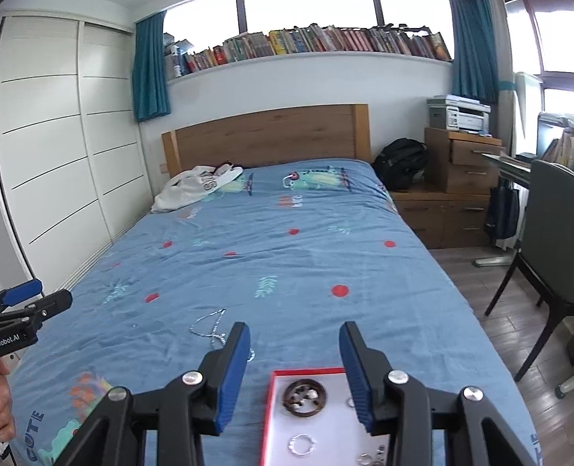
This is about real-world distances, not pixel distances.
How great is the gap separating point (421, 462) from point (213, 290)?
72.0 cm

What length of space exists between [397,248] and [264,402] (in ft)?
2.130

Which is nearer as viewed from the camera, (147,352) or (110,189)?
(147,352)

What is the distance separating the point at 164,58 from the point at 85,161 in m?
1.054

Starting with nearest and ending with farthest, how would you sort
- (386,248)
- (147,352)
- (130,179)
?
(147,352) → (386,248) → (130,179)

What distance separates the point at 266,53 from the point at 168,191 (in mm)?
1226

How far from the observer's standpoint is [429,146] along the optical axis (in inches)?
65.29

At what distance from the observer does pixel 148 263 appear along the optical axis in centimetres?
91.1

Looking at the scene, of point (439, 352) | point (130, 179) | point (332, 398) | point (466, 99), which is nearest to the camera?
point (332, 398)

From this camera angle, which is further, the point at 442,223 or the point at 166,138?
the point at 166,138

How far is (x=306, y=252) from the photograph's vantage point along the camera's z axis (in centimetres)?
84.6

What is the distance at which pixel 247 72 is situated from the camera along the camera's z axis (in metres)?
1.650

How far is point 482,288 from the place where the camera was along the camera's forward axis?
1.220 m

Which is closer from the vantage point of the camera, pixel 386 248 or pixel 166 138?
pixel 386 248

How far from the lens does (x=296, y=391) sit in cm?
39.6

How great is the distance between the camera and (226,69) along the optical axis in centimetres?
164.9

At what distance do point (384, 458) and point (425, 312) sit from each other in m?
0.357

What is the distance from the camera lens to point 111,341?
538mm

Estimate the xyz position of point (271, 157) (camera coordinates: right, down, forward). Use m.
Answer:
(-0.111, -0.554, 1.856)

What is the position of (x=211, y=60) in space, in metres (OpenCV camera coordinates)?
(-0.589, -1.358, 1.646)

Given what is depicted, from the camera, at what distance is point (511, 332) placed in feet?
2.875

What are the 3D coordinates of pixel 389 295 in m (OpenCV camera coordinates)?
(0.257, 0.154, 0.605)

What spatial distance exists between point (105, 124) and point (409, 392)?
2.114m
